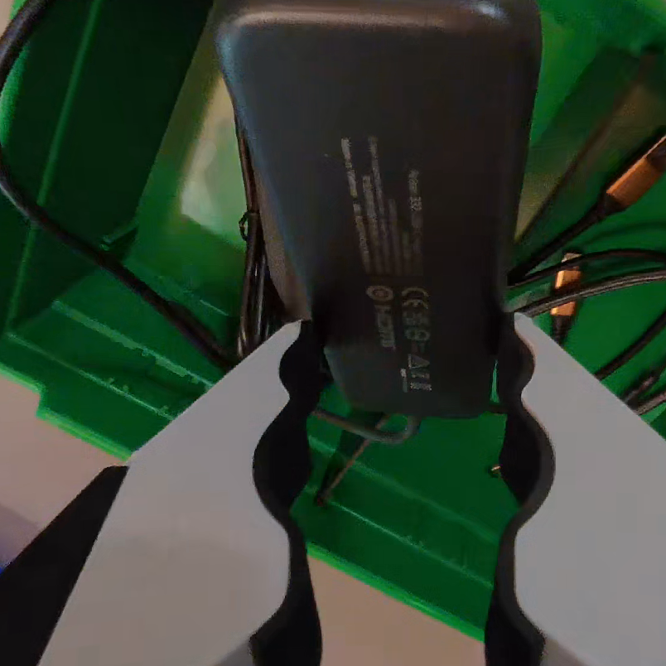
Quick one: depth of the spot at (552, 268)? I'd estimate 27.6 centimeters.
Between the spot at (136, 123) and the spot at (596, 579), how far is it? They're about 24.8 centimeters apart.
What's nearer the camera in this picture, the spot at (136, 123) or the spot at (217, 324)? The spot at (136, 123) is nearer.
